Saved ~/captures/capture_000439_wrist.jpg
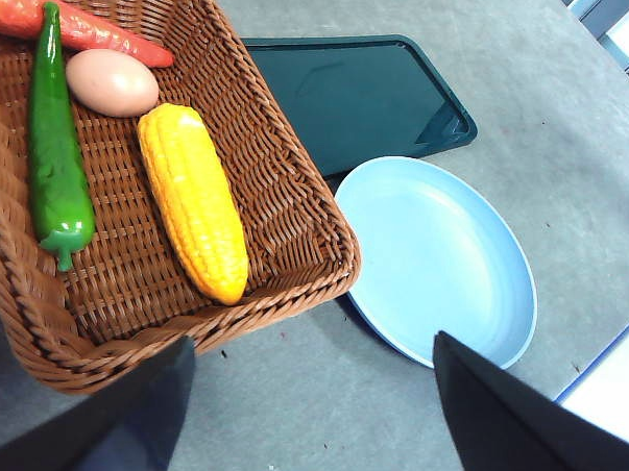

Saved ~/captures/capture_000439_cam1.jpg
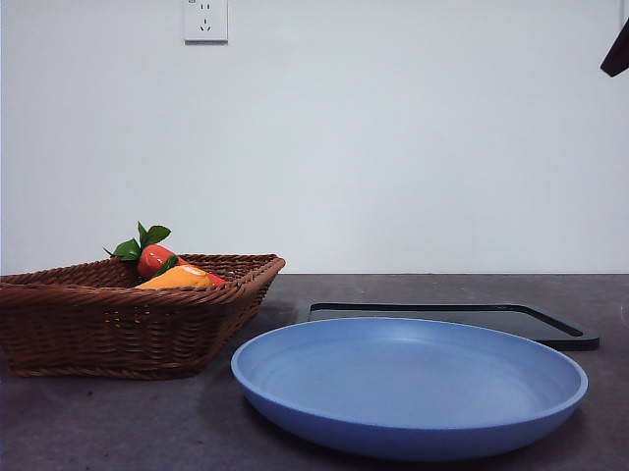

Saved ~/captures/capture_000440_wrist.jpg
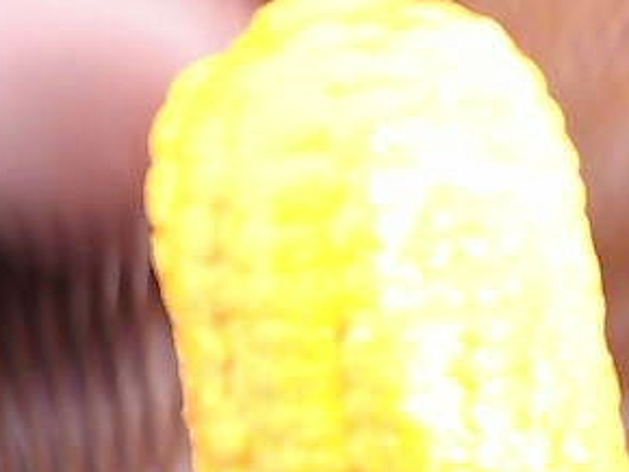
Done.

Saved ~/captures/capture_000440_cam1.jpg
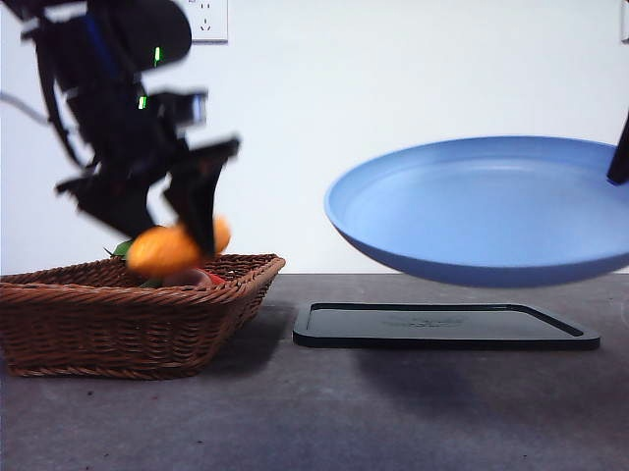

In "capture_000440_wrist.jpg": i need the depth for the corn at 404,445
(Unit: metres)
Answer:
0.081 meters
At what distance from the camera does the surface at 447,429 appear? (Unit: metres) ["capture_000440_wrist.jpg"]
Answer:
0.082 meters
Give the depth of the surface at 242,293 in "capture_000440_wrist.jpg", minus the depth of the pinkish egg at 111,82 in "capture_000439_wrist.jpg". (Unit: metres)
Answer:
-0.227 meters
